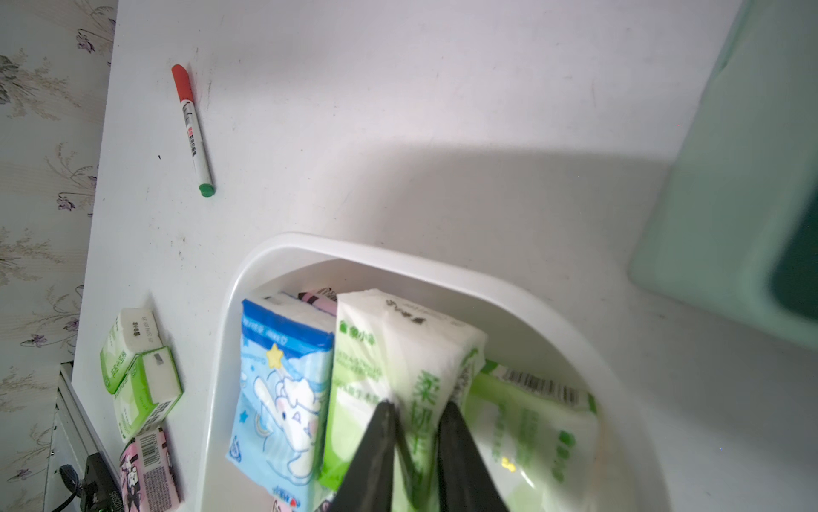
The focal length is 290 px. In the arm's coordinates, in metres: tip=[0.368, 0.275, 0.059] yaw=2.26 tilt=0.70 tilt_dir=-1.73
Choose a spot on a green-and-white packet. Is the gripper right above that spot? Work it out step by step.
Green-and-white packet: pixel (398, 346)
Going straight down, the gripper lands at: (462, 370)
Error right in the image ≈ 0.001 m
Error up in the image ≈ 0.025 m
Image right, in the arm's axes = (cos(yaw), sin(yaw)) = (cos(2.26), sin(2.26)) = (-0.636, 0.772)
Image up, in the arm's axes = (-sin(yaw), cos(yaw)) = (-0.772, -0.636)
Move = error right * image right + error up * image up = 0.001 * (-0.636, 0.772) + 0.025 * (-0.772, -0.636) = (-0.020, -0.015) m
Target = tip + move = (0.368, 0.275) + (-0.020, -0.015) = (0.348, 0.260) m
Distance to move = sqrt((-0.020)^2 + (-0.015)^2) = 0.025 m
Lined up (within 0.02 m)? 0.025 >= 0.02, so no
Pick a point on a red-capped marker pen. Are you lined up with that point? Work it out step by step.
Red-capped marker pen: pixel (192, 128)
Going straight down, the gripper lands at: (462, 370)
Error right in the image ≈ -0.252 m
Error up in the image ≈ 0.163 m
Image right, in the arm's axes = (cos(yaw), sin(yaw)) = (cos(2.26), sin(2.26)) = (-0.636, 0.772)
Image up, in the arm's axes = (-sin(yaw), cos(yaw)) = (-0.772, -0.636)
Move = error right * image right + error up * image up = -0.252 * (-0.636, 0.772) + 0.163 * (-0.772, -0.636) = (0.034, -0.298) m
Target = tip + move = (0.368, 0.275) + (0.034, -0.298) = (0.402, -0.023) m
Distance to move = sqrt(0.034^2 + (-0.298)^2) = 0.300 m
Lined up (within 0.02 m)? 0.300 >= 0.02, so no
